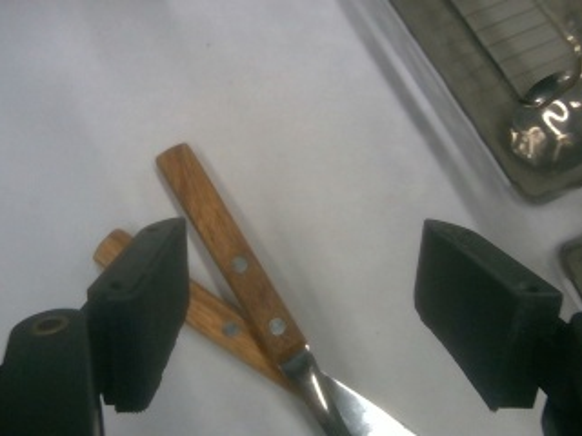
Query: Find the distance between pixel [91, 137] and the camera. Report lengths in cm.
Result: 17.5 centimeters
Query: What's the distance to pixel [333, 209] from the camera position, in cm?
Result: 17.7 centimeters
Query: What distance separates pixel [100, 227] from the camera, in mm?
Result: 164 millimeters
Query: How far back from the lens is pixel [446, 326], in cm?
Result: 8.9 centimeters
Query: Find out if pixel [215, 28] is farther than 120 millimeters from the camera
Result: yep
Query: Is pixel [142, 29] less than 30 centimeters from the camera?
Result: yep
